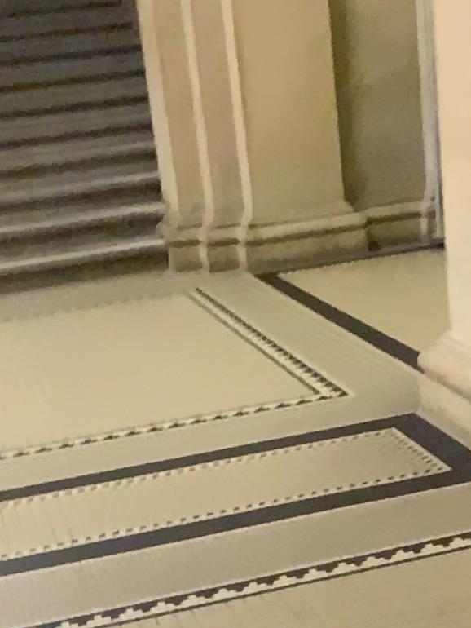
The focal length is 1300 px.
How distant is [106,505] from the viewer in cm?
384

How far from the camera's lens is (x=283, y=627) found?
2.96 metres

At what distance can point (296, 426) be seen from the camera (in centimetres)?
435

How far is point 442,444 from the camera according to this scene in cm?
399
